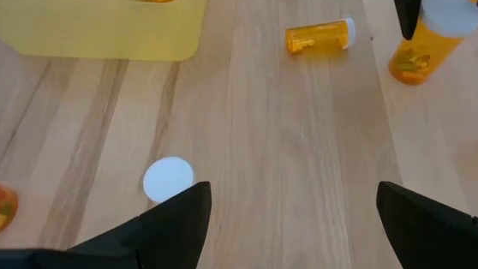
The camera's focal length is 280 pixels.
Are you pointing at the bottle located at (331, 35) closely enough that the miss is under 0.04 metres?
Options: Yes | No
No
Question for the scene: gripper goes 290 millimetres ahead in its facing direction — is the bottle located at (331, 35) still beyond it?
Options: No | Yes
No
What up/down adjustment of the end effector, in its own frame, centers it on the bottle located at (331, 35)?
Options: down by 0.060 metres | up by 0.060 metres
up by 0.060 metres
